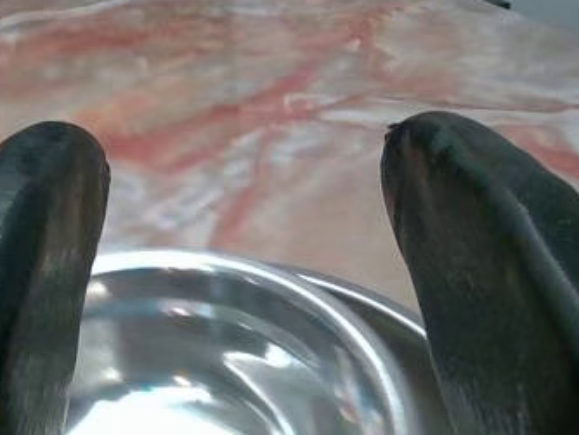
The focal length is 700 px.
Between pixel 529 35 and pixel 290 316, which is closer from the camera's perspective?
pixel 290 316

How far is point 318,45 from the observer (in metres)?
0.592

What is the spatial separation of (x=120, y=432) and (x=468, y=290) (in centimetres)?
16.6

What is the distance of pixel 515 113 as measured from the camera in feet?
1.520

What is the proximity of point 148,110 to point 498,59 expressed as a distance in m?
0.272

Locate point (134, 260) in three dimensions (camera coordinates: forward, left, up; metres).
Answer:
(0.234, 0.053, -0.015)

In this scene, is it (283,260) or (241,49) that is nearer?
(283,260)

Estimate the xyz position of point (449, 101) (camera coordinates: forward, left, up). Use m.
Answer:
(0.484, -0.106, 0.079)

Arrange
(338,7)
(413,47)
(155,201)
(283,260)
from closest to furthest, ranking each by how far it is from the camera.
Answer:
(283,260) < (155,201) < (413,47) < (338,7)

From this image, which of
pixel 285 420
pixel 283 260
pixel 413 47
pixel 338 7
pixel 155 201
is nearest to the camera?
pixel 285 420

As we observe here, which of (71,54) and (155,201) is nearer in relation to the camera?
(155,201)

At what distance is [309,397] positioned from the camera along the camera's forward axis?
208mm

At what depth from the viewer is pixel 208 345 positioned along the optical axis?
0.226 metres

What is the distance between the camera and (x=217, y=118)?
0.465 metres

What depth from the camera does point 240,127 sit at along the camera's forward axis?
1.485 feet

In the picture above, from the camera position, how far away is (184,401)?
221 mm

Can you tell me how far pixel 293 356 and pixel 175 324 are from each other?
0.041 m

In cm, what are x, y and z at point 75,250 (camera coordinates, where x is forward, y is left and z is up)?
(8.2, 2.6, -0.4)

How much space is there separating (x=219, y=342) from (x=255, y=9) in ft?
1.784

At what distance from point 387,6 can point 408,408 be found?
57.9 cm

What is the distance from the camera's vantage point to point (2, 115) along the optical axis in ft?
1.586

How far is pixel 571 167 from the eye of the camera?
0.402m

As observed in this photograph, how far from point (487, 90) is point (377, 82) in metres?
0.077
